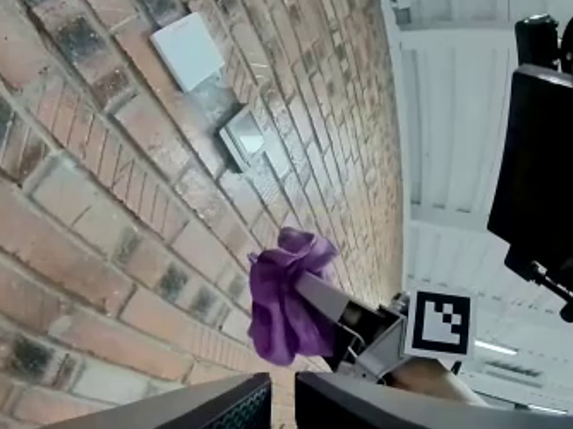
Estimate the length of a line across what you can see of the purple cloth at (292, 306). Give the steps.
True span ≈ 15.5 cm
Edge pixels: (291, 361), (294, 229)
Span in pixels = √((294 − 291)² + (361 − 229)²) = 132 px
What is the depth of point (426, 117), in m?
1.532
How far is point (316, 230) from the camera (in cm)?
71.7
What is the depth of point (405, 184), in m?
1.650
